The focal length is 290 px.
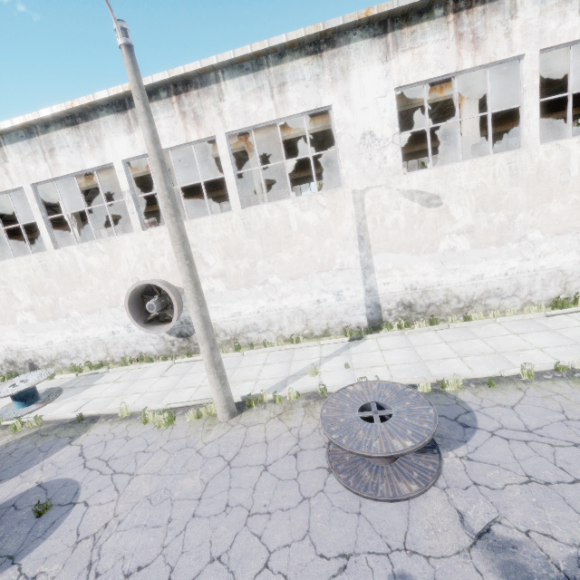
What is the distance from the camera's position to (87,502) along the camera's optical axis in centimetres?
578

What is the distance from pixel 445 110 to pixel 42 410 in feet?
89.9

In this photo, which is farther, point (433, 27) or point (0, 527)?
point (433, 27)

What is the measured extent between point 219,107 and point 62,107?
558cm

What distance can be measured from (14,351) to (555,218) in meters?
22.5

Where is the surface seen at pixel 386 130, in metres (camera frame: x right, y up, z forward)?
(3.15, 5.19, 9.47)

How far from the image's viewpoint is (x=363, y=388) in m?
6.20

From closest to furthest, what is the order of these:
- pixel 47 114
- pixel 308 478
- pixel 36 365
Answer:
pixel 308 478
pixel 47 114
pixel 36 365

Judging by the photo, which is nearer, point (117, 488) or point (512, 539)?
point (512, 539)

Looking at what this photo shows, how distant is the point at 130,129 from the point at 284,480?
12.0m

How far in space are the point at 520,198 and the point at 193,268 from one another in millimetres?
10436

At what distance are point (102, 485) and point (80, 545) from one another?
1.30 metres

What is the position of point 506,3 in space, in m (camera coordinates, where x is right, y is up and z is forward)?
(6.20, 8.23, 8.32)

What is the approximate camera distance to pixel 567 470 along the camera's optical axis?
14.9 ft

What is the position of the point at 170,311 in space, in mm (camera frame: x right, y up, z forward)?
(-4925, -880, 11984)

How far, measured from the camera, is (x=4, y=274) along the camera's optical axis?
41.3 feet

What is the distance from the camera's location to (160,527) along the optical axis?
494cm

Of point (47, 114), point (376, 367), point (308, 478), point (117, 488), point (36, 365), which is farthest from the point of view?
point (36, 365)

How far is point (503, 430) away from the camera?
5.50 m

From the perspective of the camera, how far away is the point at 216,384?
722 centimetres

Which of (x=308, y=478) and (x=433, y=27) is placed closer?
(x=308, y=478)

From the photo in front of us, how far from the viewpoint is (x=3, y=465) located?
295 inches

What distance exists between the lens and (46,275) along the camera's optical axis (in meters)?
12.4
